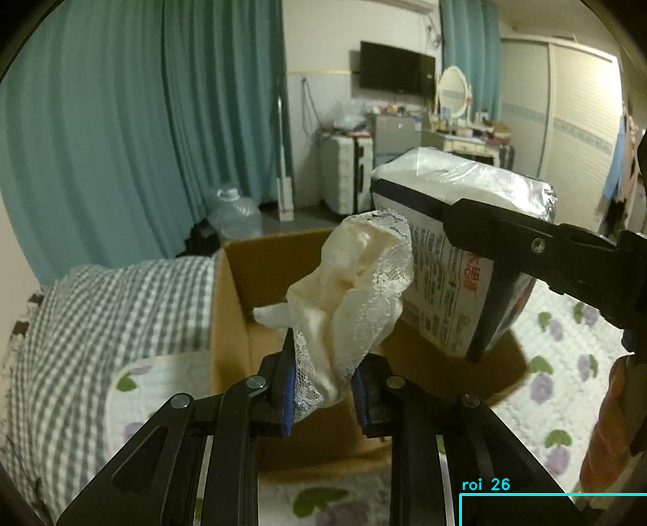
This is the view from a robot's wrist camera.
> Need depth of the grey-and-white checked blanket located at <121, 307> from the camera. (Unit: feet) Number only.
1.0
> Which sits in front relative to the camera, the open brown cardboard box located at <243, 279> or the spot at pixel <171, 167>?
open brown cardboard box located at <243, 279>
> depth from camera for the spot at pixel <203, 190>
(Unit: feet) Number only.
5.9
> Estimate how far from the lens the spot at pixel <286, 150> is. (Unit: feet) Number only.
5.9
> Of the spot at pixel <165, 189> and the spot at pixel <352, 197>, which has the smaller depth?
spot at pixel <165, 189>
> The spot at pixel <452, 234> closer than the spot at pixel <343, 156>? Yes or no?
Yes.
